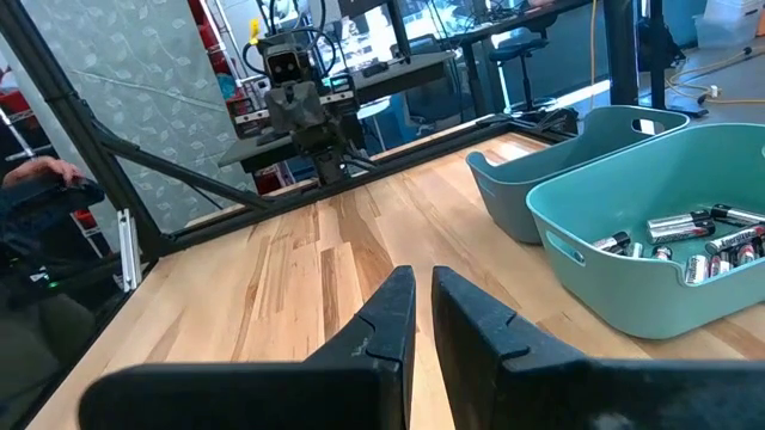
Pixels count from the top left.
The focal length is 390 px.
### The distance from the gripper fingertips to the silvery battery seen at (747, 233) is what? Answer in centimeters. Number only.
33.5

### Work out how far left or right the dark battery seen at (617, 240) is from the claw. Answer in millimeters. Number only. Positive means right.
197

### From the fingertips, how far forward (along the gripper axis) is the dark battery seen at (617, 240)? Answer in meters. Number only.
0.226

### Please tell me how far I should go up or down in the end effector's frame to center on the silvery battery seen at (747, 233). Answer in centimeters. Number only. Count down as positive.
6.5

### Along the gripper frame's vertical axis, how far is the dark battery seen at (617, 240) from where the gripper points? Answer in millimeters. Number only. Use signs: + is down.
90

